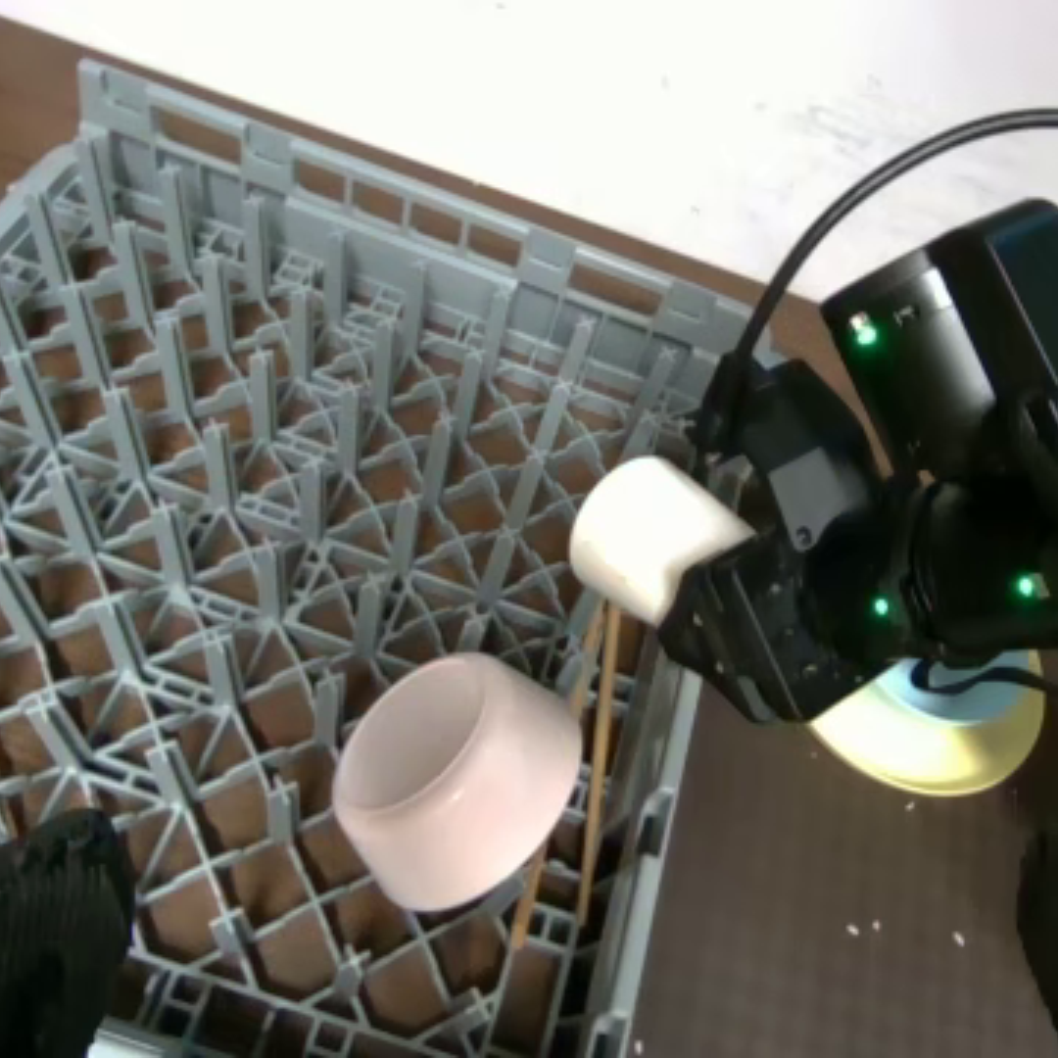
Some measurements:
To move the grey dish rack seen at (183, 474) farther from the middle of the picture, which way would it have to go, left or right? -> left
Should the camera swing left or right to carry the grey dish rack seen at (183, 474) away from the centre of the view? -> right
